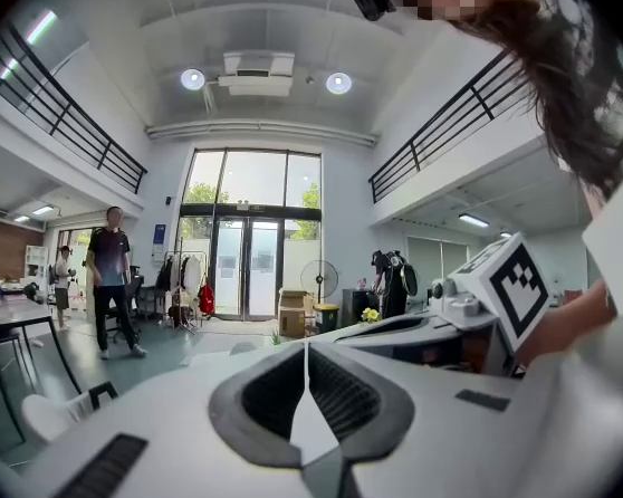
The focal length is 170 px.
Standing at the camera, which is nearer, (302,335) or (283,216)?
(302,335)

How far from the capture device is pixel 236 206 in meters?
3.675

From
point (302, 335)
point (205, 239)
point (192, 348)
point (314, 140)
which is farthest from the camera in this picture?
point (314, 140)

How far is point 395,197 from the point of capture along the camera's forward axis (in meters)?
3.120

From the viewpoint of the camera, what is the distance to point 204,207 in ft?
11.542

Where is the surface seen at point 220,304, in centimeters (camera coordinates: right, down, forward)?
(-204.6, 123.1, 334.4)

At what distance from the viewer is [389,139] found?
3439 millimetres

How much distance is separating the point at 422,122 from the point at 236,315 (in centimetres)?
540.1

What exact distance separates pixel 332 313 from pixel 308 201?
262.3 cm

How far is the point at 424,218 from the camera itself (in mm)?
3787

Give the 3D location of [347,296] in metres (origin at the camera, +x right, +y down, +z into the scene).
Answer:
(0.713, 0.921, 3.152)

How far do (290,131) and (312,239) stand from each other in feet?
9.001

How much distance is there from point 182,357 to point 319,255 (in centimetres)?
320.1

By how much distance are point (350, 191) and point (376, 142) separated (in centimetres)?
164.6

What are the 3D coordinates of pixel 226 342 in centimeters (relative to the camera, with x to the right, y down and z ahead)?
(-133.3, 145.3, 220.6)

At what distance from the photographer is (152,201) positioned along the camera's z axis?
295.8 centimetres

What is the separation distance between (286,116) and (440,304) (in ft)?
16.226

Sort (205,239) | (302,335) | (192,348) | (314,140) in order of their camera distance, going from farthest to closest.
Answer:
(314,140), (205,239), (302,335), (192,348)

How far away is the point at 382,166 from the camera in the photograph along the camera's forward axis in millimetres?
3615

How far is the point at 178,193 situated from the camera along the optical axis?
315.2 cm

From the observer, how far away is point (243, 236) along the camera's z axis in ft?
11.954

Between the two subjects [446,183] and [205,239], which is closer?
[446,183]

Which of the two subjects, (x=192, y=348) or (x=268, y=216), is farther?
(x=268, y=216)
